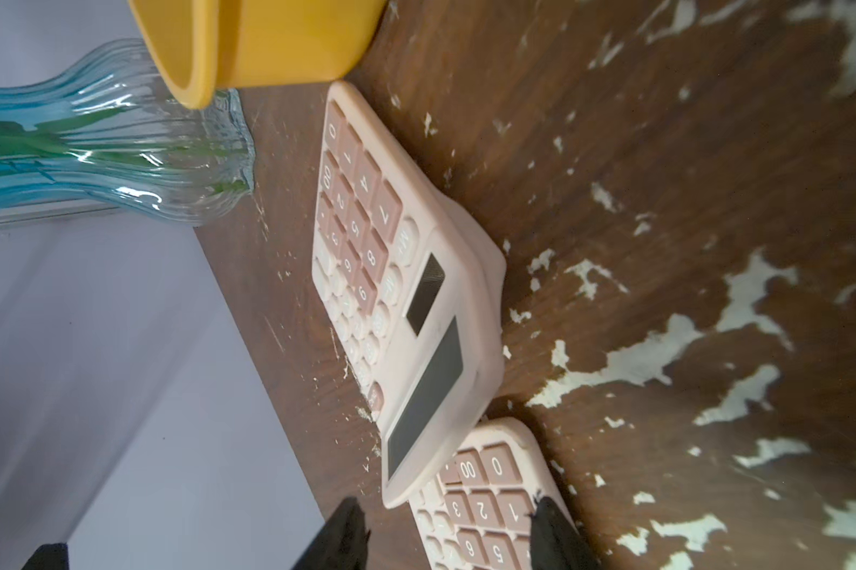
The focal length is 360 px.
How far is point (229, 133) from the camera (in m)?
0.255
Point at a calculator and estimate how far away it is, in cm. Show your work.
Location: (406, 261)
Edge pixels: (348, 83), (463, 439)
Span in the image = √((463 - 348)² + (439 - 83)²) = 374 px
True span ≈ 13.7 cm
Distance = focal length · true span / span in the image = 360 · 13.7 / 374 = 13.2 cm
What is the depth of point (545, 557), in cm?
8.2
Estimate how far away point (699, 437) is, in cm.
9.9
